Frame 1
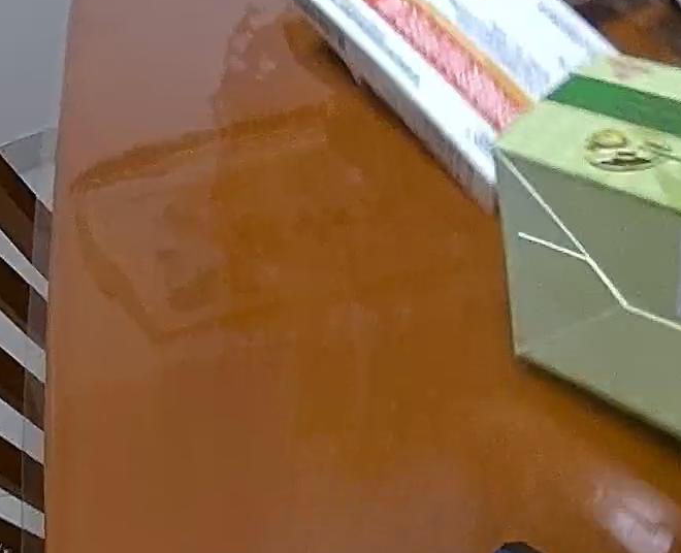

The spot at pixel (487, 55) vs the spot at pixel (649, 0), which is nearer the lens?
the spot at pixel (487, 55)
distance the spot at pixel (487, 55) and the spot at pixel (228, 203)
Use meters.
0.106 m
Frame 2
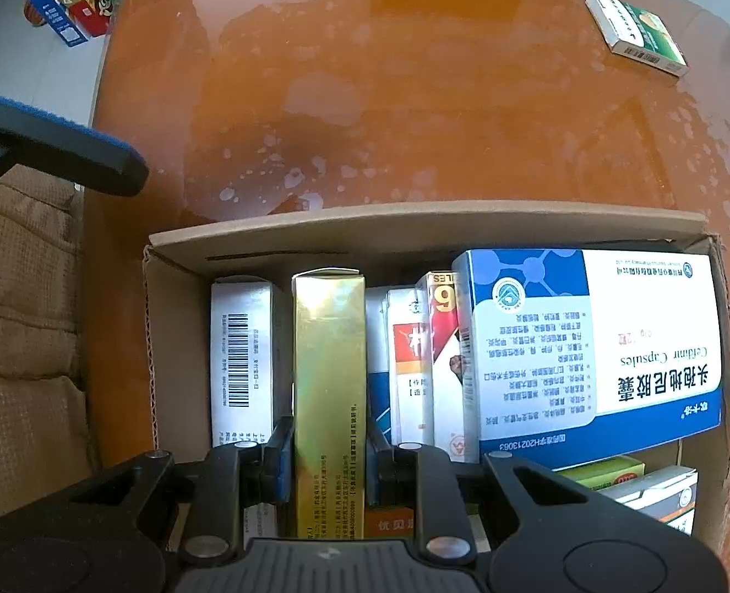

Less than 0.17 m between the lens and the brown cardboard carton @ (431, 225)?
yes
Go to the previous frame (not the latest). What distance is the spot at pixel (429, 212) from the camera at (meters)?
0.256 m
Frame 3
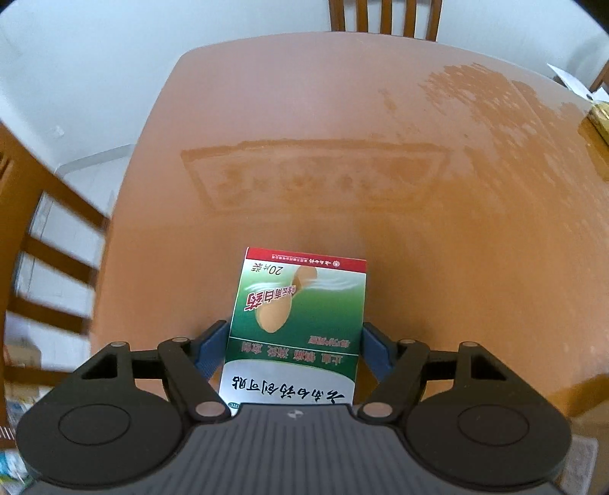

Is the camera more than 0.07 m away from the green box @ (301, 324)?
yes
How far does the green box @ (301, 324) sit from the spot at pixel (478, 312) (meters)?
0.131 m
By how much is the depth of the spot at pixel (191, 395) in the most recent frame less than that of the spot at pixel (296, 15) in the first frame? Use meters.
0.288 m
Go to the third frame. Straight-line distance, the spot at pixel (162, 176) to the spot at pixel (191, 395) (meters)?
0.216 m
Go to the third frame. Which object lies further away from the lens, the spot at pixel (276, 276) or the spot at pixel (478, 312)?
the spot at pixel (478, 312)
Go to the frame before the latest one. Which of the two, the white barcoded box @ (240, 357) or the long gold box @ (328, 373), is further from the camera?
the white barcoded box
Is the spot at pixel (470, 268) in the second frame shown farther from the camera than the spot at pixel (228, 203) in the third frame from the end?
no
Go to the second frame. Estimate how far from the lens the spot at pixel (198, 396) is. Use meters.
0.141 m
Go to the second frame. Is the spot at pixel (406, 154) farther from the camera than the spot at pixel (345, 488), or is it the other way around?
the spot at pixel (406, 154)
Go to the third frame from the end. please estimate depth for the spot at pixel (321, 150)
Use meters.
0.285 m
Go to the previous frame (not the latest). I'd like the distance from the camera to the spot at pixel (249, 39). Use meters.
0.258 m
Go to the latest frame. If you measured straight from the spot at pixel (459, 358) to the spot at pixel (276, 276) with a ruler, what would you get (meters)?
0.086 m
